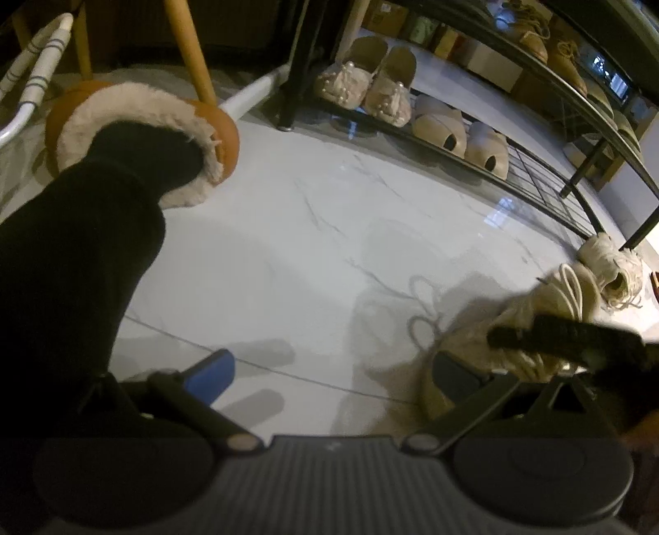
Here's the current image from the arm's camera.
The distance between the lens and the marble floor at (288, 231) is 31 centimeters.
From the fur-lined orange slipper at (137, 103) to the marble floor at (288, 231) it is 20 centimeters.
Seen from the camera, the fur-lined orange slipper at (137, 103) lies at a depth of 20 centimeters.
As the crow flies, the shoe rack at (535, 173) to the surface at (330, 222) is 75 centimeters.
